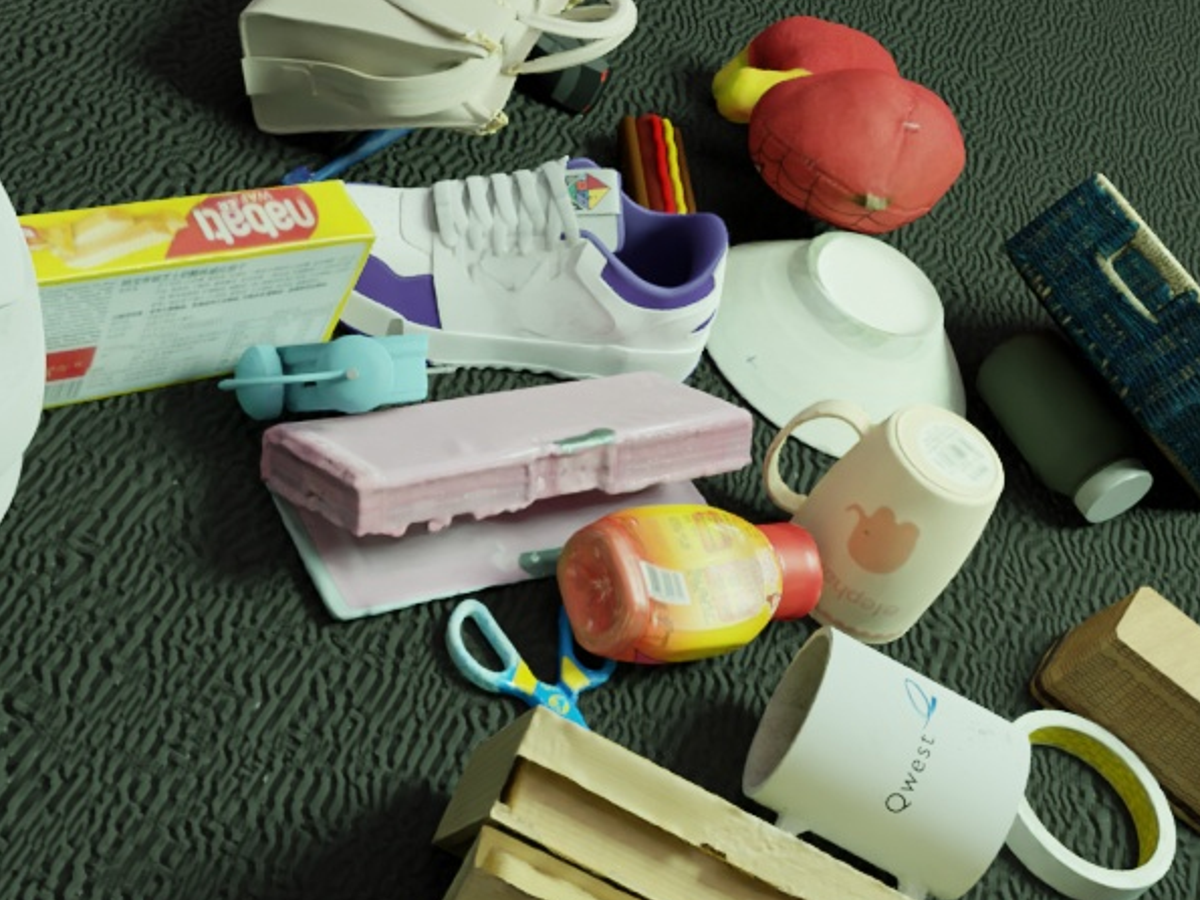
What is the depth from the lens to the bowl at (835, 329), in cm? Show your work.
Opposite edges: (706, 346), (952, 347)
Actual size across the view ≈ 14.2 cm
Apparent size = √((952 - 706)² + (347 - 346)²) = 246 px
Focal length ≈ 1850 px
Distance from the camera = focal length × actual size / apparent size = 1850 × 14.2 / 246 = 106.8 cm
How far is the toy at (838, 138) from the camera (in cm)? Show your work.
Opposite edges: (744, 46), (931, 209)
Actual size across the view ≈ 15.4 cm
Apparent size = √((931 - 744)² + (209 - 46)²) = 248 px
Distance from the camera = focal length × actual size / apparent size = 1850 × 15.4 / 248 = 114.9 cm
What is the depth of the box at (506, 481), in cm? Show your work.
Opposite edges: (282, 521), (751, 453)
Actual size across the view ≈ 22.8 cm
Apparent size = √((751 - 282)² + (521 - 453)²) = 474 px
Distance from the camera = focal length × actual size / apparent size = 1850 × 22.8 / 474 = 89.0 cm
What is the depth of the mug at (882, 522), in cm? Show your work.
Opposite edges: (890, 414), (889, 643)
Actual size across the view ≈ 11.5 cm
Apparent size = √((890 - 889)² + (643 - 414)²) = 229 px
Distance from the camera = focal length × actual size / apparent size = 1850 × 11.5 / 229 = 92.9 cm
